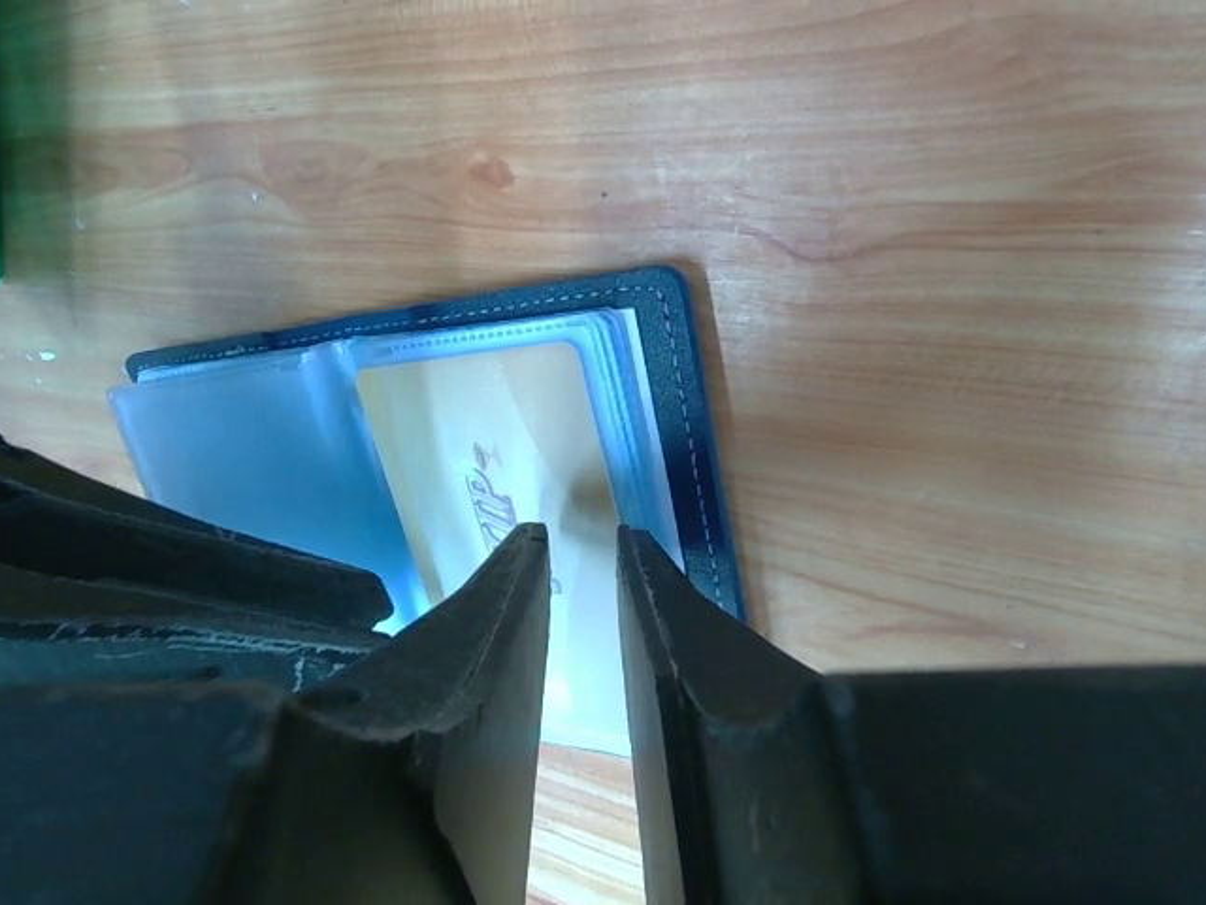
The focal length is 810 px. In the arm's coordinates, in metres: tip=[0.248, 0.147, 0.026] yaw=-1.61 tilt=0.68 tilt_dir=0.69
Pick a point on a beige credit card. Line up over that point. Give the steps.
Beige credit card: pixel (490, 453)
Where the gripper would land: (576, 531)
Offset right in the picture: about -0.019 m
Offset up in the picture: about 0.013 m
Picture right, in the arm's axes = (cos(yaw), sin(yaw)) = (cos(-1.61), sin(-1.61)) = (-0.039, -0.999)
Picture up, in the arm's axes = (-sin(yaw), cos(yaw)) = (0.999, -0.039)
Move = offset right * picture right + offset up * picture up = -0.019 * (-0.039, -0.999) + 0.013 * (0.999, -0.039) = (0.014, 0.018) m
Target = tip + move = (0.248, 0.147) + (0.014, 0.018) = (0.262, 0.165) m
Distance to move = sqrt(0.014^2 + 0.018^2) = 0.023 m
Lined up to begin with (within 0.02 m)? 0.023 >= 0.02, so no
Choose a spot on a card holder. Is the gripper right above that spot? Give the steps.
Card holder: pixel (325, 434)
Where the gripper would land: (576, 531)
Offset right in the picture: about -0.060 m
Offset up in the picture: about 0.011 m
Picture right, in the arm's axes = (cos(yaw), sin(yaw)) = (cos(-1.61), sin(-1.61)) = (-0.039, -0.999)
Picture up, in the arm's axes = (-sin(yaw), cos(yaw)) = (0.999, -0.039)
Move = offset right * picture right + offset up * picture up = -0.060 * (-0.039, -0.999) + 0.011 * (0.999, -0.039) = (0.013, 0.060) m
Target = tip + move = (0.248, 0.147) + (0.013, 0.060) = (0.261, 0.207) m
Distance to move = sqrt(0.013^2 + 0.060^2) = 0.061 m
Lined up (within 0.02 m)? 0.061 >= 0.02, so no
